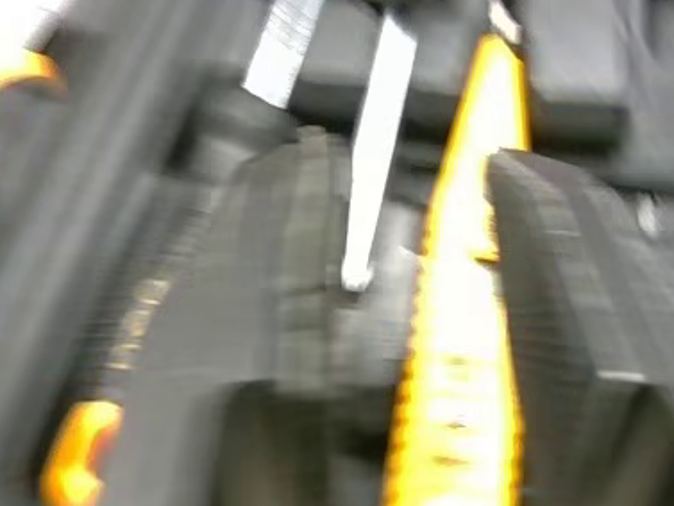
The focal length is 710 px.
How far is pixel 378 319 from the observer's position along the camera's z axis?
4.72 inches

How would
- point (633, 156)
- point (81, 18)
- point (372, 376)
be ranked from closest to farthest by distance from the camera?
point (372, 376) < point (633, 156) < point (81, 18)

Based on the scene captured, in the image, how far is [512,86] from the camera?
0.480 ft

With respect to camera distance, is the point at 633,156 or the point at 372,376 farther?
the point at 633,156

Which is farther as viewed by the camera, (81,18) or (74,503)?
(81,18)

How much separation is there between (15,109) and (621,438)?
5.77 inches

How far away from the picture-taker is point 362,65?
0.508 ft

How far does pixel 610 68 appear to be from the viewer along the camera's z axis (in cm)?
14.2

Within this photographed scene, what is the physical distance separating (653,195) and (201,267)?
109mm

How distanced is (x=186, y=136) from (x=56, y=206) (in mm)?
31

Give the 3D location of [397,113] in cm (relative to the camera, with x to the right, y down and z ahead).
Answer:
(1.3, -3.0, 14.9)

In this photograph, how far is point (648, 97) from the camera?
0.15 meters

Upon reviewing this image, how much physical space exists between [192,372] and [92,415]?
7.1 cm

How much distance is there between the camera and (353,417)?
114 mm

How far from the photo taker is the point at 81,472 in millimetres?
119

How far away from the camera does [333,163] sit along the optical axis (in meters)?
0.09

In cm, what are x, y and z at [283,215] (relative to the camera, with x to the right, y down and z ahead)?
(-0.6, -0.4, 7.5)

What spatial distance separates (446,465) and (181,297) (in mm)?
52

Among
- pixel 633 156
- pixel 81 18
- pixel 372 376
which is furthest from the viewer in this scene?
pixel 81 18

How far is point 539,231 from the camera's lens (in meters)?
0.07

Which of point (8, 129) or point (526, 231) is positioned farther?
point (8, 129)

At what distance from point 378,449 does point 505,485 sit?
2.5 centimetres

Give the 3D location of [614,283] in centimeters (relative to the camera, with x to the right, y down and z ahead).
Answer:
(2.6, 0.3, 6.5)
